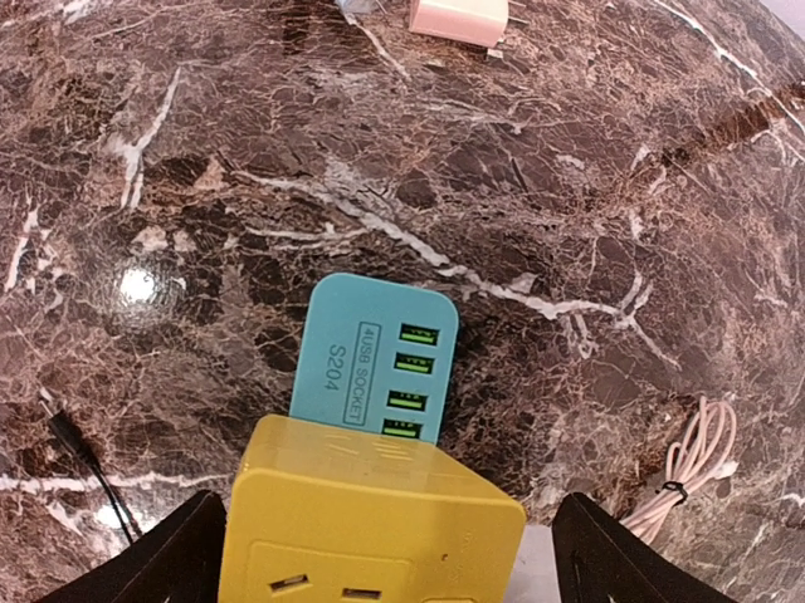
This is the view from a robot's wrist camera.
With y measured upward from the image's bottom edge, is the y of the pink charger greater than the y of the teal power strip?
yes
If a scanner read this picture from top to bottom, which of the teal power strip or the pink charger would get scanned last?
the teal power strip
